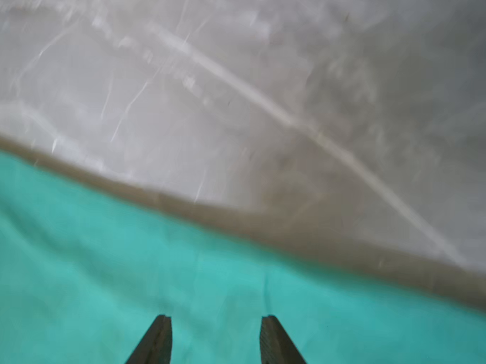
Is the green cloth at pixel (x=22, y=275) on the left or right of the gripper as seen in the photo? left
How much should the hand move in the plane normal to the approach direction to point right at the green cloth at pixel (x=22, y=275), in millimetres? left 150; down 54
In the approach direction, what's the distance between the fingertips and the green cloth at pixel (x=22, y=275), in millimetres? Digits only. 80
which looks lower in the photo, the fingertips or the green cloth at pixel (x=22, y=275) the fingertips
